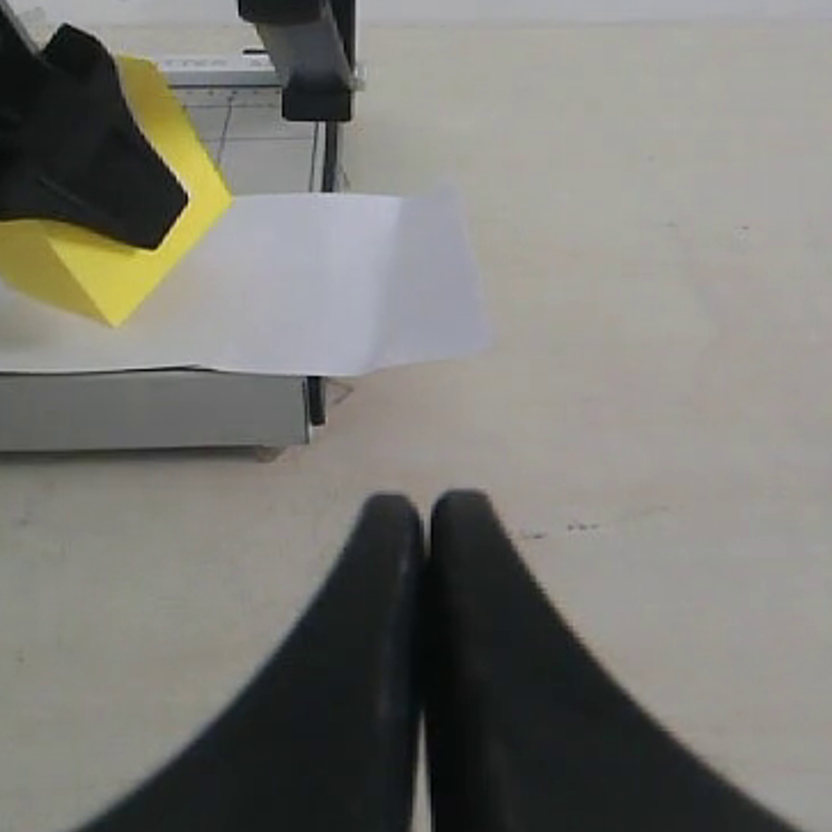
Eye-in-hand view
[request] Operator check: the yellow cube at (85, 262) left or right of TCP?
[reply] Left.
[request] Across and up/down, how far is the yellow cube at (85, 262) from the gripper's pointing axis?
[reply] Left: 4.0 inches / down: 1.7 inches.
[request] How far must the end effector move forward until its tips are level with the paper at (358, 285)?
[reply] About 10.7 inches.
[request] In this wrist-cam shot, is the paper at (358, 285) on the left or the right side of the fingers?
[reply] Left.
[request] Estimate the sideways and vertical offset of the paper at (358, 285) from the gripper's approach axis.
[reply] Left: 0.8 inches / down: 2.7 inches.
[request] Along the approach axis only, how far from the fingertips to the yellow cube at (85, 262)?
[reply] About 8.9 inches.
